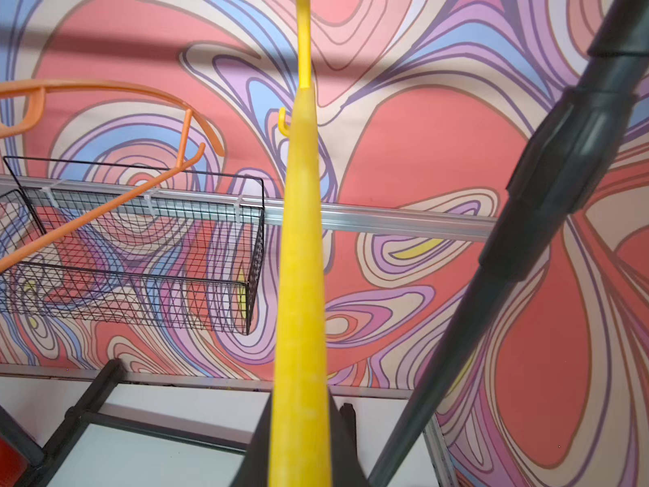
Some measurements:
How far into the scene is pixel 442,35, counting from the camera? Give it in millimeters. 352 millimeters.
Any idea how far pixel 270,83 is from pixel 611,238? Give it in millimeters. 463 millimeters.
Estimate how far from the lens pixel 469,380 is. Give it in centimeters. 60 centimeters.
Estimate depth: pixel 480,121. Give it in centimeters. 40 centimeters.
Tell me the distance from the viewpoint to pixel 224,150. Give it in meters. 0.41 meters.
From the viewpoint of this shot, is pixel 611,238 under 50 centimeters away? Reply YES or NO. YES.
